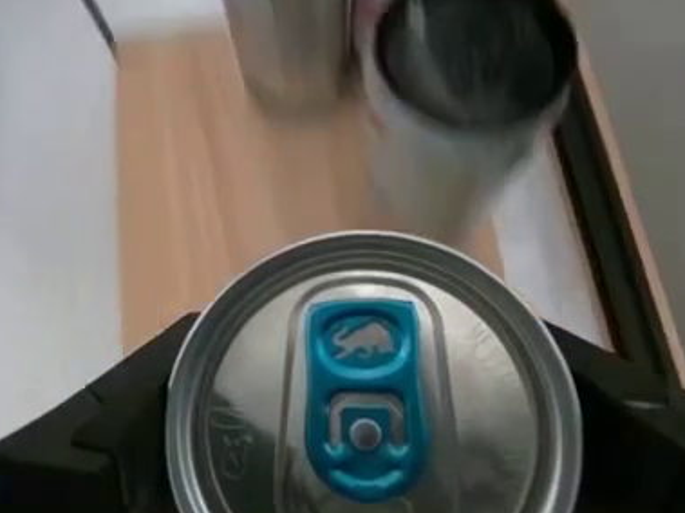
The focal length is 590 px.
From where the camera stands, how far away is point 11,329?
340 mm

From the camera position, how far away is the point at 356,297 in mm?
81

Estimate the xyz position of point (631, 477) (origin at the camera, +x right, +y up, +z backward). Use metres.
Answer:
(0.035, -0.027, -0.075)

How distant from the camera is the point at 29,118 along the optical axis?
381 mm

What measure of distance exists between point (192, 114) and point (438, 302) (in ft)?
0.935

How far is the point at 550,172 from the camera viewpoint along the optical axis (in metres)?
0.370

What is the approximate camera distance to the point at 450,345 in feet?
0.261

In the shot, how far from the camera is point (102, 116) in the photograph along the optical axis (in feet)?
1.257

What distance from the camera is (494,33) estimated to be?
0.168 meters

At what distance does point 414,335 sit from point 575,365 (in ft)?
0.089

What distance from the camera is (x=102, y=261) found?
35.4cm

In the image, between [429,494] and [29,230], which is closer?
[429,494]

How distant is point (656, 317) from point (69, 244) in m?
0.345

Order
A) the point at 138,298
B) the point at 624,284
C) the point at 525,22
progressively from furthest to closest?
the point at 624,284 > the point at 138,298 > the point at 525,22

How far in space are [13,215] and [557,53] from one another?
0.335 m

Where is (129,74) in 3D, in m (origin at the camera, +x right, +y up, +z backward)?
(-0.127, 0.108, -0.340)

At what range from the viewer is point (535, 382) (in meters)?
0.078

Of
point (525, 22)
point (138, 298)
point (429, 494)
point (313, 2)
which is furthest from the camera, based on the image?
point (138, 298)

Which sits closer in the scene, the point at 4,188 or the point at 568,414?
the point at 568,414

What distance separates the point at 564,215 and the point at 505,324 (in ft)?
0.998

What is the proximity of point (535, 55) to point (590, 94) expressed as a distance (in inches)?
9.44

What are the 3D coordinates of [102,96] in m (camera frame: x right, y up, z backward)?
(-0.164, 0.109, -0.387)

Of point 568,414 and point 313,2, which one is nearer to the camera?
point 568,414
